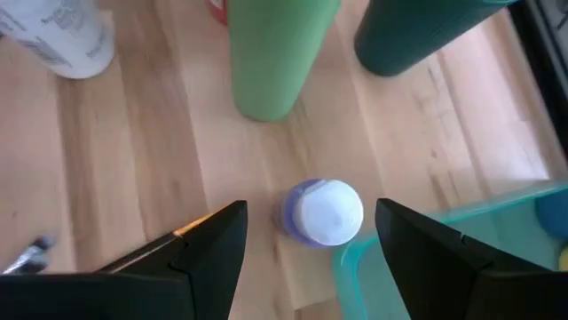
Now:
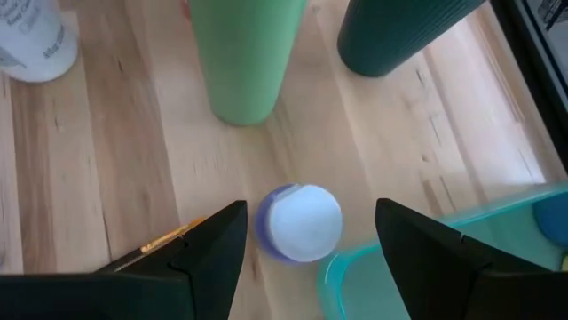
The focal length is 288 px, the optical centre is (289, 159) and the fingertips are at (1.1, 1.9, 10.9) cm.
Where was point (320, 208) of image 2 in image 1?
[345, 200]
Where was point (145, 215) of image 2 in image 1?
[177, 201]
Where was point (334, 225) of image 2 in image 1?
[356, 214]
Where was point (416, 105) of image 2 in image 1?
[428, 103]
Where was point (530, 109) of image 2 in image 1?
[537, 108]
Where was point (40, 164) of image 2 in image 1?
[83, 153]
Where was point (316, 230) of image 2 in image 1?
[340, 218]
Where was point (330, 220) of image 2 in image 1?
[352, 210]
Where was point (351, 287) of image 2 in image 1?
[366, 270]
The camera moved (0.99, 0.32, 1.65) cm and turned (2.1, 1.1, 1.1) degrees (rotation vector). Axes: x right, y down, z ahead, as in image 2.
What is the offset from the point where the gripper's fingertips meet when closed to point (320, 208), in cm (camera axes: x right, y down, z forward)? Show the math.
In image 1: (345, 200)
Lens distortion: small
With the camera's turn undone = (345, 200) rotated by (-2.1, -1.1, -1.1) degrees = (340, 210)
Shift in x = 340 − 320 = 20 px
Pixels from centre = 340 − 289 = 51 px
Depth = (focal length × move right − pixels from centre × move ahead) / shift = (288 × 0.99 − 51 × 1.65) / 20 = (285.12 − 84.15) / 20 = 200.97 / 20 = 10.0 cm
Right of the camera = (x − centre x) × depth / focal length = (320 − 289) × 10.0 / 288 = 1.1 cm
Down from the camera = (y − centre y) × depth / focal length = (208 − 159) × 10.0 / 288 = 1.7 cm
Offset = (right, down, depth) − fingertips = (1.1, 1.7, 10.0) − (1.1, 1.9, 10.9) = (0.0, -0.2, -0.9) cm
Would the fingertips close on that exact spot? yes
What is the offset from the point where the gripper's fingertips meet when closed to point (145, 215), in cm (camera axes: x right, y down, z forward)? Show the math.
In image 1: (177, 201)
Lens distortion: small
With the camera's turn undone = (177, 201) rotated by (-2.1, -1.1, -1.1) degrees = (171, 214)
Shift in x = 171 − 145 = 26 px
Pixels from centre = 171 − 289 = -118 px
Depth = (focal length × move right − pixels from centre × move ahead) / shift = (288 × 0.99 − (-118) × 1.65) / 26 = (285.12 − (-194.7)) / 26 = 479.82 / 26 = 18.5 cm
Right of the camera = (x − centre x) × depth / focal length = (145 − 289) × 18.5 / 288 = -9.2 cm
Down from the camera = (y − centre y) × depth / focal length = (215 − 159) × 18.5 / 288 = 3.6 cm
Offset = (right, down, depth) − fingertips = (-9.2, 3.6, 18.5) − (1.1, 1.9, 10.9) = (-10.3, 1.7, 7.6) cm
Would the fingertips close on that exact spot? no
